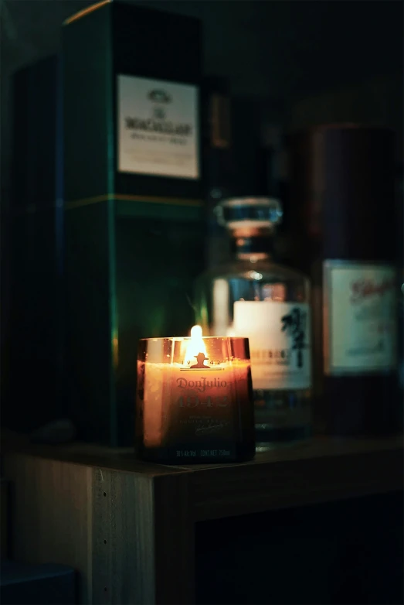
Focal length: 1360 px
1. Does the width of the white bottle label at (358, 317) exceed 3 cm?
yes
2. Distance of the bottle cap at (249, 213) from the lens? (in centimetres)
approximately 123.2 cm
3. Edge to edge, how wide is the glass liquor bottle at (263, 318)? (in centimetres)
approximately 9.4 cm
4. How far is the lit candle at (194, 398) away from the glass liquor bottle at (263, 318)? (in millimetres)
approximately 156 mm
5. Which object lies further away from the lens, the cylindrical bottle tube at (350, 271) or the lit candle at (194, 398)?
the cylindrical bottle tube
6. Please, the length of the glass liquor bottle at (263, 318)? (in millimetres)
approximately 217 mm
